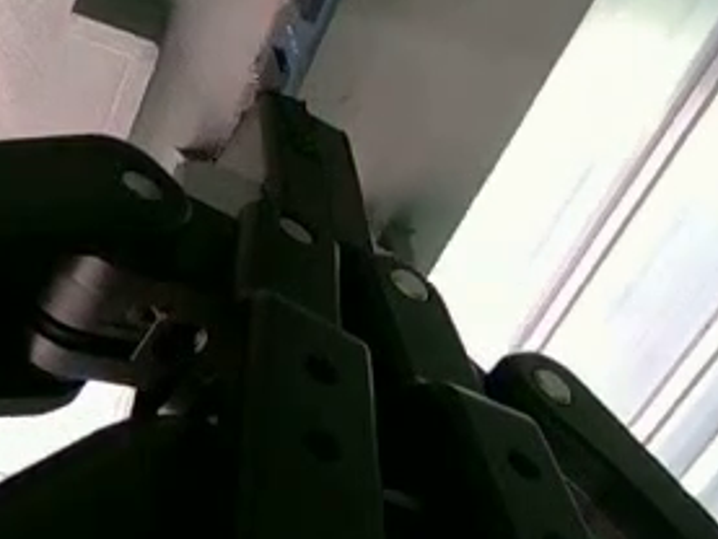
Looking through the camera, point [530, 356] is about 13 cm away.
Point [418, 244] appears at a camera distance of 22 cm.
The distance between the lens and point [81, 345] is 11 cm.
